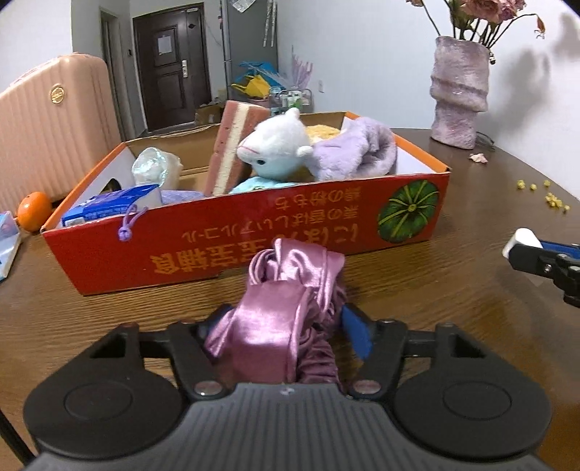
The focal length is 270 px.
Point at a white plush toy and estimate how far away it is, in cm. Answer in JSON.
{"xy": [278, 149], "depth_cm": 20.7}
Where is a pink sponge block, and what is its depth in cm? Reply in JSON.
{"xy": [231, 151], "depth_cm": 23.7}
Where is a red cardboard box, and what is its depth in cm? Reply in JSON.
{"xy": [203, 250], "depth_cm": 17.8}
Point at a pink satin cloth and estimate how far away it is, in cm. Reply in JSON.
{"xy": [286, 294], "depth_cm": 11.6}
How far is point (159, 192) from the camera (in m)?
0.200
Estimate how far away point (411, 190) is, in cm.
18.4
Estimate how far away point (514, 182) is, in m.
0.348
